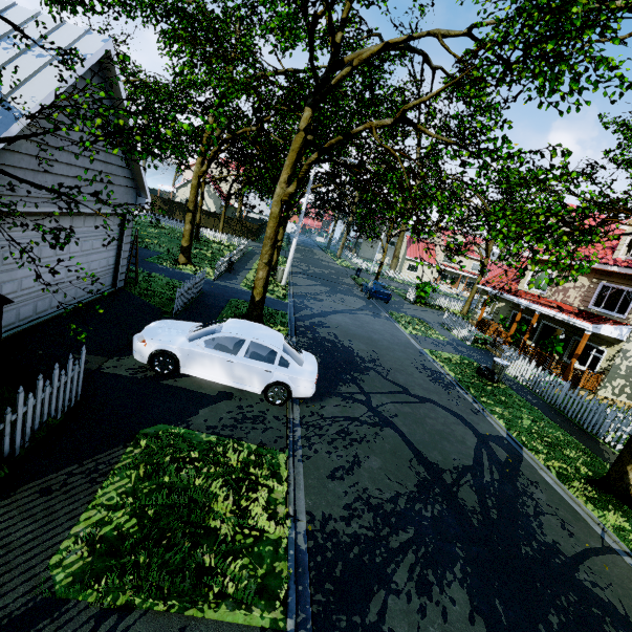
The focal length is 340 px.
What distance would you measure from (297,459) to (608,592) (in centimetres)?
575

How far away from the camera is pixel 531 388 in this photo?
15615 millimetres

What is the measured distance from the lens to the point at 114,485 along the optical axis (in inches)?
194

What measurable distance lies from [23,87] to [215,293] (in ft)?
34.0

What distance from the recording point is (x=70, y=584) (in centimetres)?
368

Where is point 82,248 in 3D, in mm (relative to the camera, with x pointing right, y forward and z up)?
(-6049, 8629, 1736)

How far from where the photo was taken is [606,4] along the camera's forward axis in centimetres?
796

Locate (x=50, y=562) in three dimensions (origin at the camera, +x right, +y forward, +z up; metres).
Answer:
(-2.98, 3.81, -2.77)

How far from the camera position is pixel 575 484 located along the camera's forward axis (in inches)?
344

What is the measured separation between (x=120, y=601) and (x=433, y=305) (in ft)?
104

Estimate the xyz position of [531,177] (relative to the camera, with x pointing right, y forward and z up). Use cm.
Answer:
(870, 1345, 558)

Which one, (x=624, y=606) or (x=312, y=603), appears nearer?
(x=312, y=603)

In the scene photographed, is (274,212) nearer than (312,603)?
No

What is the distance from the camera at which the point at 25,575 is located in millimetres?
3620

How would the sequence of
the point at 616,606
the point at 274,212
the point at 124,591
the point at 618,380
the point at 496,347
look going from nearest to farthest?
the point at 124,591
the point at 616,606
the point at 274,212
the point at 618,380
the point at 496,347

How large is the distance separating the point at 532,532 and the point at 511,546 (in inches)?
34.2

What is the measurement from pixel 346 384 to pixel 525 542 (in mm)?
5634

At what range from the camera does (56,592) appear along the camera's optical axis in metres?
3.58

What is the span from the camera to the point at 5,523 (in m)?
4.04

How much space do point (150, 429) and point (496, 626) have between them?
6.14 m

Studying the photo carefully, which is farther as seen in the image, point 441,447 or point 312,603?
point 441,447

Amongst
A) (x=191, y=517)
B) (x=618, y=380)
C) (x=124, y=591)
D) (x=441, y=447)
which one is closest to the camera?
(x=124, y=591)

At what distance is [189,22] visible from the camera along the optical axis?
13331 millimetres
